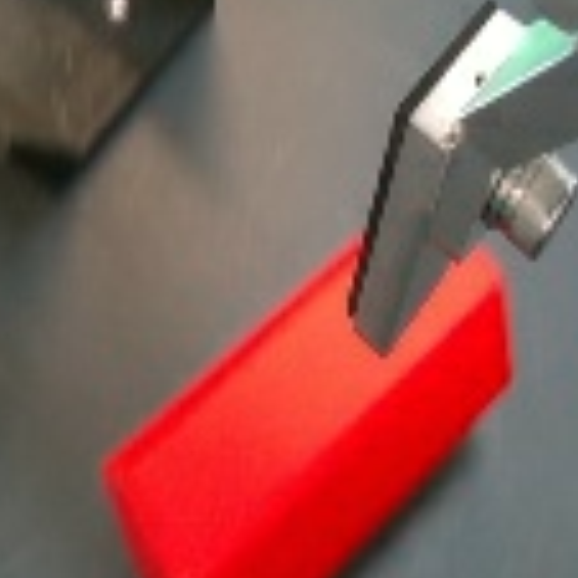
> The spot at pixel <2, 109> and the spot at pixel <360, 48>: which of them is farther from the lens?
the spot at pixel <360, 48>
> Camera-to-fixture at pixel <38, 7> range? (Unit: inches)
11.4 in
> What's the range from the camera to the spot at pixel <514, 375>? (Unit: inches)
10.0 in
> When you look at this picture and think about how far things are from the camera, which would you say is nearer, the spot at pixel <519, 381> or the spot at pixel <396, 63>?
the spot at pixel <519, 381>
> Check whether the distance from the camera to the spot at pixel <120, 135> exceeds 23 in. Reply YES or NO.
NO
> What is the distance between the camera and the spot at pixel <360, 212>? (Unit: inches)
10.7 in
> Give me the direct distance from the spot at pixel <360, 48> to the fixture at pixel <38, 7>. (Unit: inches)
4.8 in
